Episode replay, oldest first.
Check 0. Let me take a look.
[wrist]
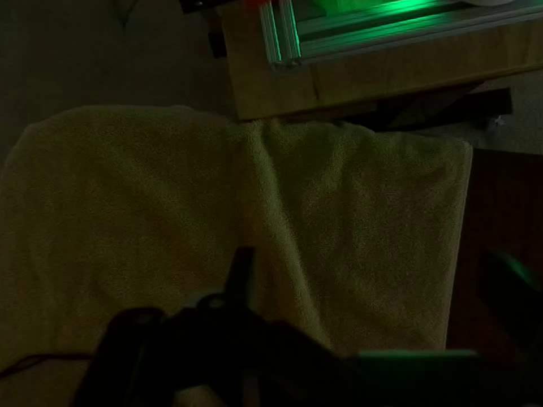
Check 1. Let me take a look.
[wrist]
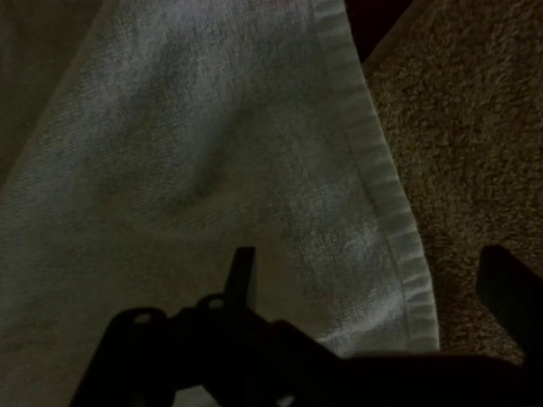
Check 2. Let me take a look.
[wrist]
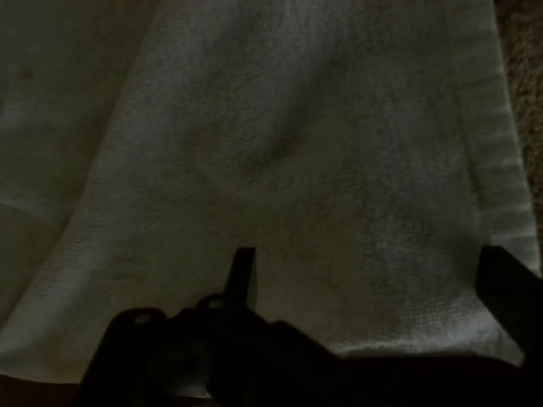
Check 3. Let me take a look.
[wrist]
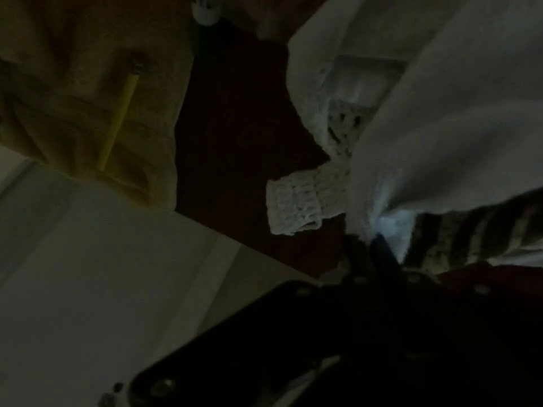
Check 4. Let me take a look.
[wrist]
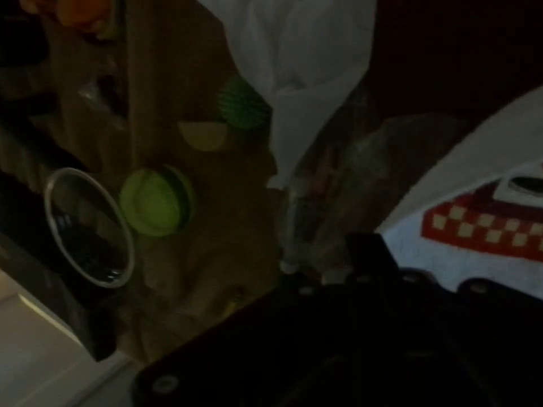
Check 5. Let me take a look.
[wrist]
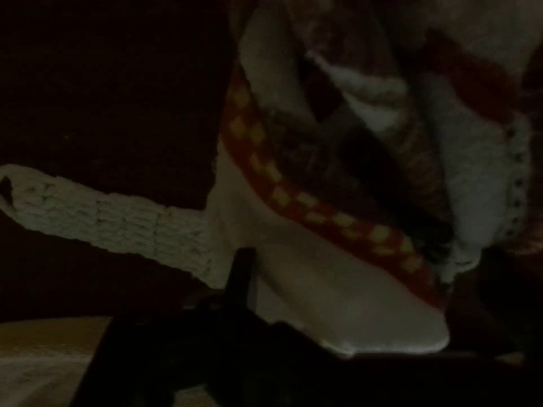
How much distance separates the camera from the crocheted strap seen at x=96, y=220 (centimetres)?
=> 23.4
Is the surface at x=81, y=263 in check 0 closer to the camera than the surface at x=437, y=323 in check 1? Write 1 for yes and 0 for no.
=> 0
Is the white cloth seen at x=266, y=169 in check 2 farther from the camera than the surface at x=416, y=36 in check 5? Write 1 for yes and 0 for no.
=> 1
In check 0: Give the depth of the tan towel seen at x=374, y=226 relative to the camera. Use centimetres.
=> 50.2
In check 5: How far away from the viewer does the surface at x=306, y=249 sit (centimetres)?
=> 13.8
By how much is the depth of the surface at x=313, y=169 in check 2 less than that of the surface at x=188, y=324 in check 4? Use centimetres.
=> 29.3
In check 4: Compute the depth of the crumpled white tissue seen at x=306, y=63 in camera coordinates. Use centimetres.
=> 25.0
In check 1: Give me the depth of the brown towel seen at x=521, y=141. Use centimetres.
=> 20.5
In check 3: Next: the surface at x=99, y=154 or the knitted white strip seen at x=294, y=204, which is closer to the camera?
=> knitted white strip seen at x=294, y=204
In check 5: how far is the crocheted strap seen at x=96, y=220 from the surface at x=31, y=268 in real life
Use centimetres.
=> 8.1
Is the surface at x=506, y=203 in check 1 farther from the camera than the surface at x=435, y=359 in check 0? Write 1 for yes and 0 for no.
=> 1
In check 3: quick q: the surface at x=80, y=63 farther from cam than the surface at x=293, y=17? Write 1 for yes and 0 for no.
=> 1
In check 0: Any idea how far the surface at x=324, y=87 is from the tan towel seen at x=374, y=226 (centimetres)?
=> 18.6
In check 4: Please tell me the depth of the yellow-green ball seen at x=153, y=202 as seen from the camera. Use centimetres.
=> 34.6
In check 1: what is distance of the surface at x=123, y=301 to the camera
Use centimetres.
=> 25.7
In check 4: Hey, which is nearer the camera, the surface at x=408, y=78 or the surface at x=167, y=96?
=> surface at x=408, y=78
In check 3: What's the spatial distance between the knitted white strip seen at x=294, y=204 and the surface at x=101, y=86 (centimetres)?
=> 17.7
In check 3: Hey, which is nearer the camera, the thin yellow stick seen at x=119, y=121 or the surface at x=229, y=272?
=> thin yellow stick seen at x=119, y=121
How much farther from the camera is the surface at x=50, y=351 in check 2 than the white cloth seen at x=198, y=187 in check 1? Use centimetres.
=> 14.5
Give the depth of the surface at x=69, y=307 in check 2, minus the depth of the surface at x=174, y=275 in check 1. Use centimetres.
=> 9.5
